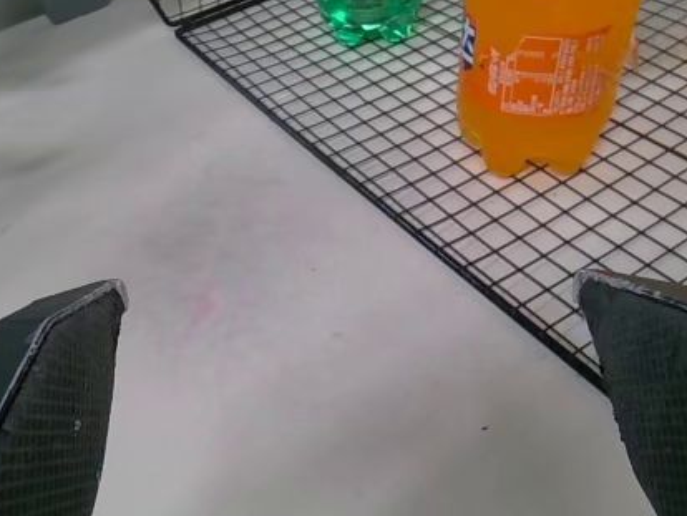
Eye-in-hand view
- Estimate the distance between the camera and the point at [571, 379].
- 21.5cm
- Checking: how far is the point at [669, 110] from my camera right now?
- 31.7cm
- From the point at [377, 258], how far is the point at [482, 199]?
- 5.5cm
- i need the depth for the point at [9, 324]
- 7.4cm
